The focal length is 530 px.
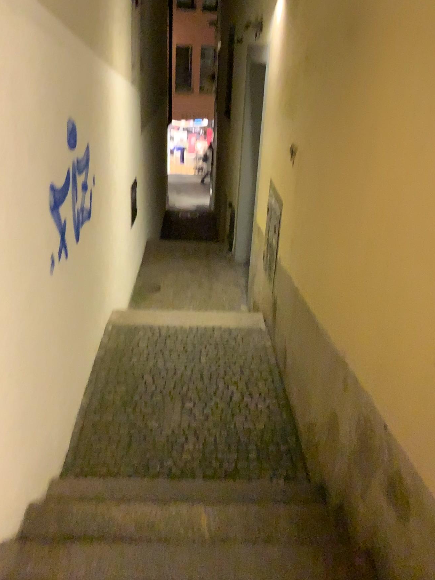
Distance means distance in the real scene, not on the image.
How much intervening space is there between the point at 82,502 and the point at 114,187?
2866mm

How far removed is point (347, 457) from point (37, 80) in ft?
6.38

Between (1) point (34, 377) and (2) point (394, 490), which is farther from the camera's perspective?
(1) point (34, 377)

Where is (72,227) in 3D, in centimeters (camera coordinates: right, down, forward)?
(-78, -34, 287)

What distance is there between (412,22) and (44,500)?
2200 mm

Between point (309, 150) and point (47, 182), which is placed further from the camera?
point (309, 150)

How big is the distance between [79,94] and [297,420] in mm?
2278

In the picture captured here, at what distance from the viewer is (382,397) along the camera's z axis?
5.94 ft

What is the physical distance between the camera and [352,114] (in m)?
2.30

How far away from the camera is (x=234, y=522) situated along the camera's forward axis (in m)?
2.02

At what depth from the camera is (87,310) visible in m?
3.45

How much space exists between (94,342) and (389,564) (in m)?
2.76

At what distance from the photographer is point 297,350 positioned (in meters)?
3.33

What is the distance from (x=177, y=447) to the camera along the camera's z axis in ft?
9.71

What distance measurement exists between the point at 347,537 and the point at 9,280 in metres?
1.53

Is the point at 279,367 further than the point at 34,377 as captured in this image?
Yes

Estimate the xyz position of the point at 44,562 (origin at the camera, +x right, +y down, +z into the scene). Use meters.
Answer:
(-0.52, 0.83, 1.61)

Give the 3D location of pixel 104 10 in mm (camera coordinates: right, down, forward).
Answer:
(-790, -1960, 3730)

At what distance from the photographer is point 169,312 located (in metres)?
4.77

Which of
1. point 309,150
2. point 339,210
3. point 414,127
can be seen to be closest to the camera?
point 414,127

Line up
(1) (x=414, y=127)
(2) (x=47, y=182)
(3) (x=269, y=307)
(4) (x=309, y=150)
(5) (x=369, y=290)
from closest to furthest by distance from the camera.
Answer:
(1) (x=414, y=127), (5) (x=369, y=290), (2) (x=47, y=182), (4) (x=309, y=150), (3) (x=269, y=307)

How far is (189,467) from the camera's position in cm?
276

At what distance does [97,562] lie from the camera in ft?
5.27
